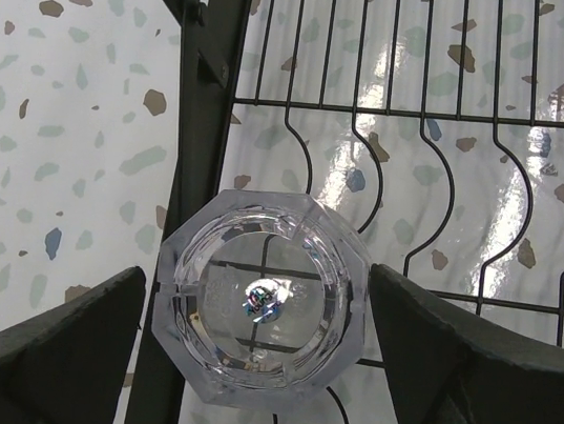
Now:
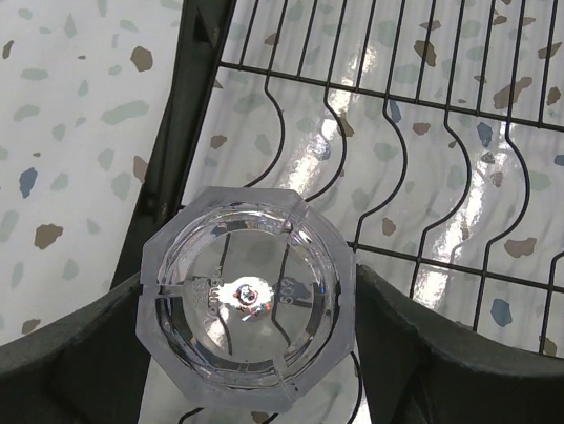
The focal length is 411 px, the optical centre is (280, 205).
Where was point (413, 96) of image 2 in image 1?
[453, 108]
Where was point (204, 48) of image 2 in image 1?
[213, 89]
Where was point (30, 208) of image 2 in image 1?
[58, 270]
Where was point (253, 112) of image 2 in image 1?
[276, 146]
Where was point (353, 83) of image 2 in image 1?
[383, 102]
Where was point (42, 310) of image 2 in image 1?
hidden
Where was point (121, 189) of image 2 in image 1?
[145, 243]
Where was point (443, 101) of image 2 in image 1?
[489, 110]
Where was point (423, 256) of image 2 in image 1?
[485, 290]
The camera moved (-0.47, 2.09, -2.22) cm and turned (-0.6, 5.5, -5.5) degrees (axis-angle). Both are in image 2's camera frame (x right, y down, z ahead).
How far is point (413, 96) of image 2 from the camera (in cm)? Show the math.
Same point in image 1: (453, 108)
Lens distortion: small
With the camera's turn undone = (453, 108) rotated by (0.6, -5.5, 5.5) degrees = (417, 122)
Disparity in y = 122 - 96 = 26 px
Pixels from centre = 122 - 205 = -83 px
Depth = (focal length * move down - pixels from centre * move ahead) / disparity = (411 * 2.09 - (-83) * (-2.22)) / 26 = (858.99 - 184.26) / 26 = 674.73 / 26 = 26.0 cm
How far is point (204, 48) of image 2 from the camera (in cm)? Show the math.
Same point in image 1: (213, 89)
Lens distortion: small
With the camera's turn undone = (213, 89) rotated by (0.6, -5.5, 5.5) degrees = (184, 74)
Disparity in y = 74 - 48 = 26 px
Pixels from centre = 74 - 205 = -131 px
Depth = (focal length * move down - pixels from centre * move ahead) / disparity = (411 * 2.09 - (-131) * (-2.22)) / 26 = (858.99 - 290.82) / 26 = 568.17 / 26 = 21.9 cm
